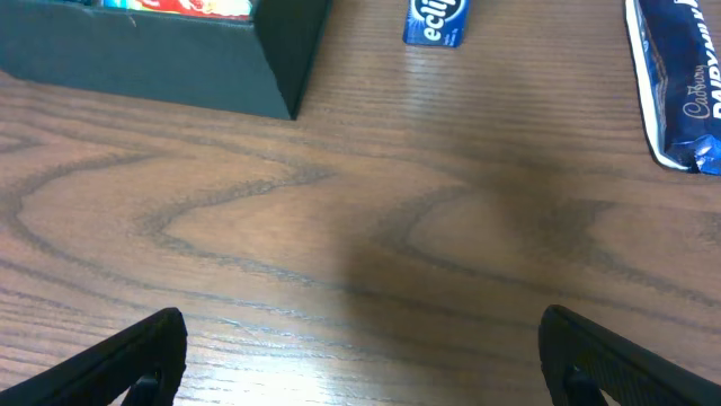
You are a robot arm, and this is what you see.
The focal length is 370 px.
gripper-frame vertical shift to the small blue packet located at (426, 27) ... Up by 76 mm.
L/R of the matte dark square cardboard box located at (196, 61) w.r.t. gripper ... Left.
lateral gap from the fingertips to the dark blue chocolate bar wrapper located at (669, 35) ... Right by 183 mm.
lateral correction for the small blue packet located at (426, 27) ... Right.
